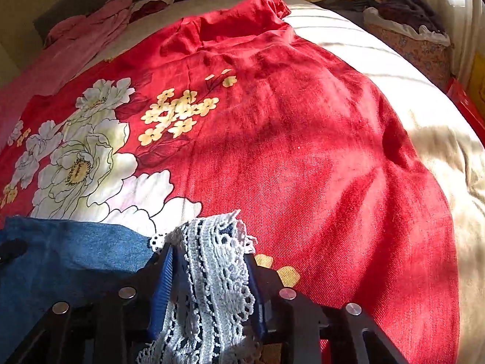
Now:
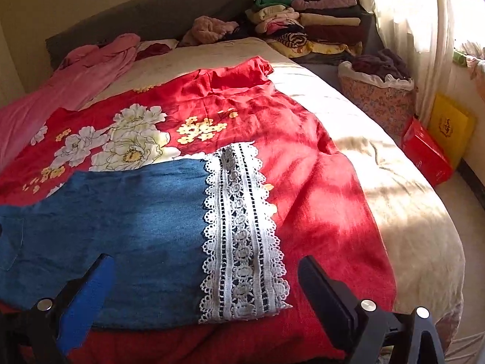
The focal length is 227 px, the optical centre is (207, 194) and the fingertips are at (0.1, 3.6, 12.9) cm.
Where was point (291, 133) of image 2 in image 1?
[338, 123]
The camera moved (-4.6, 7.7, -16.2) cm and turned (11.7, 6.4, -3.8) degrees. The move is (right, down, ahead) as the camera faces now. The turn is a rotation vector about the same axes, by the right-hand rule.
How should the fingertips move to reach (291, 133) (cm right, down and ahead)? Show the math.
Same point in image 1: (338, 123)
Lens distortion: noticeable, but triangulation still works here
Corrected for the turn = (338, 123) rotated by (-11.7, -6.4, 3.8) degrees = (305, 181)
Parallax in y = 181 - 133 = 48 px
Pixels from centre = 181 - 194 = -13 px
Depth = (focal length * move down - pixels from centre * move ahead) / parallax = (227 * 7.7 - (-13) * (-16.2)) / 48 = (1747.9 - 210.6) / 48 = 1537.3 / 48 = 32.0 cm
Right of the camera: about 12.9 cm
Down from the camera: about -9.3 cm
Offset = (right, down, depth) - fingertips = (12.9, -9.3, 32.0) - (0.1, 3.6, 12.9) = (12.8, -12.9, 19.1) cm
Between the fingers? no
